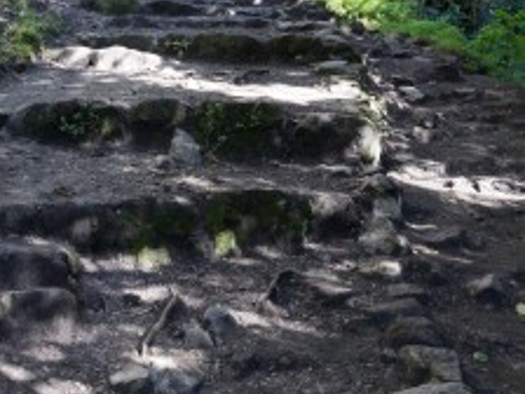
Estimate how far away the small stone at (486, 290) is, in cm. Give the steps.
Endpoints: (466, 289), (506, 289)
True size: about 16.1 cm
Size in the image = 506 - 466 = 40 px
Focal length: about 870 px
Distance = focal length * true size / size in the image = 870 * 16.1 / 40 = 350.2 cm
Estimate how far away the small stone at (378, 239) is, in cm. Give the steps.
Endpoints: (358, 238), (399, 238)
True size: about 18.3 cm
Size in the image = 399 - 358 = 41 px
Distance = focal length * true size / size in the image = 870 * 18.3 / 41 = 388.3 cm
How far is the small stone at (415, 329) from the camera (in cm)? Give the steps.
Endpoints: (386, 337), (442, 335)
True size: about 19.2 cm
Size in the image = sqrt((442 - 386)^2 + (337 - 335)^2) = 56 px
Distance = focal length * true size / size in the image = 870 * 19.2 / 56 = 298.3 cm
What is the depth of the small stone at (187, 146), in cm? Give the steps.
Endpoints: (183, 130), (183, 167)
True size: about 20.0 cm
Size in the image = 167 - 130 = 37 px
Distance = focal length * true size / size in the image = 870 * 20.0 / 37 = 470.3 cm
